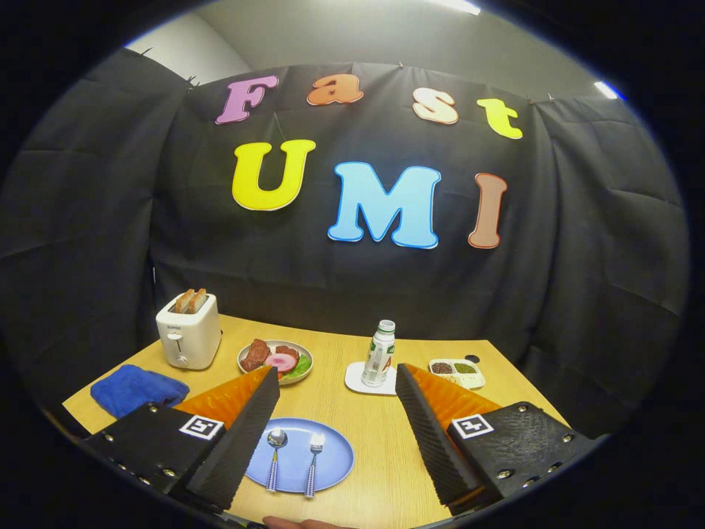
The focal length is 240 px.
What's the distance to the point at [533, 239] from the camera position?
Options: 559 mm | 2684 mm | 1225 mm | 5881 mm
559 mm
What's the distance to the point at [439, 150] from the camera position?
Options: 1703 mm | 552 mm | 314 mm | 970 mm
552 mm
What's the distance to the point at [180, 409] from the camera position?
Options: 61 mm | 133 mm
61 mm
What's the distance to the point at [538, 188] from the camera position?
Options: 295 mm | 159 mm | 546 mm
546 mm
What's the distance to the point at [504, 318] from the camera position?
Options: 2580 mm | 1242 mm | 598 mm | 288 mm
598 mm
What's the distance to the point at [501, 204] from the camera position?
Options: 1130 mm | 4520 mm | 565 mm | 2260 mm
565 mm
